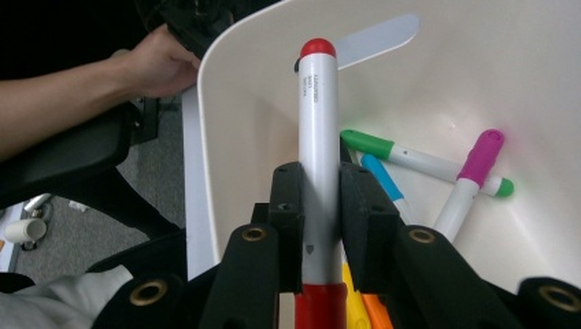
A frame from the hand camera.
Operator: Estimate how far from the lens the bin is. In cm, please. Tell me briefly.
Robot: Somewhere near 20.6 centimetres.
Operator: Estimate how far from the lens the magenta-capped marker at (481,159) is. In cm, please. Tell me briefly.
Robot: Somewhere near 20.8 centimetres.
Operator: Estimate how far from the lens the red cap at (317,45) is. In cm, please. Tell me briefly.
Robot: Somewhere near 10.7 centimetres.
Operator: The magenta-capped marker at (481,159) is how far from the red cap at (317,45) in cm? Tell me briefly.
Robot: Roughly 16.6 centimetres.
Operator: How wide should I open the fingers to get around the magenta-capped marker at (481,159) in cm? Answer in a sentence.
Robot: I'd estimate 1.7 centimetres.
